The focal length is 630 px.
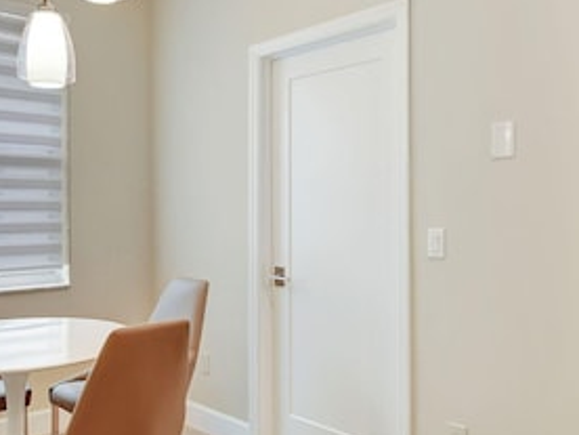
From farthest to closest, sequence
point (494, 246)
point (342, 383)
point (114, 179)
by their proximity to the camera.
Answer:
point (114, 179)
point (342, 383)
point (494, 246)

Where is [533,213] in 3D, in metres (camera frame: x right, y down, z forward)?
(0.84, -0.02, 2.28)

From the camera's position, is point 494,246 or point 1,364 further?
point 494,246

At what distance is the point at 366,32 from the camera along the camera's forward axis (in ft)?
9.37

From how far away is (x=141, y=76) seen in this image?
390cm

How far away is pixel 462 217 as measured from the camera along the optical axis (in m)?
2.46

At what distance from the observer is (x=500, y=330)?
237 cm

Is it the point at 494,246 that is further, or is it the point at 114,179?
the point at 114,179

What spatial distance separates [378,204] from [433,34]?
0.77 m

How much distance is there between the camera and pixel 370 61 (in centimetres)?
287

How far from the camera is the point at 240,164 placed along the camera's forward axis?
3.40 meters

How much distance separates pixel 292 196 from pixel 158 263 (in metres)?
1.18

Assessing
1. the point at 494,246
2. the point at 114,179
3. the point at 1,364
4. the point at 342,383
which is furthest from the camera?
the point at 114,179

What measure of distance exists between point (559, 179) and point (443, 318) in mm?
681

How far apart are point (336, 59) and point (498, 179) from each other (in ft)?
3.40

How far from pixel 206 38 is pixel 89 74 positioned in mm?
745

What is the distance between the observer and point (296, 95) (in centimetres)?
320

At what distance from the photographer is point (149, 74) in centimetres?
393

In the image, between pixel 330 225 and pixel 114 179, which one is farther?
pixel 114 179

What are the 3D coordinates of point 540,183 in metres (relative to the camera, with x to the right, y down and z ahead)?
(0.85, -0.12, 2.26)

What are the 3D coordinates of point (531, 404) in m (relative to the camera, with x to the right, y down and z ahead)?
(0.83, 0.64, 2.30)

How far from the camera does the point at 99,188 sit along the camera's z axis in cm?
370

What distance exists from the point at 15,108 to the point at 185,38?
1081 mm
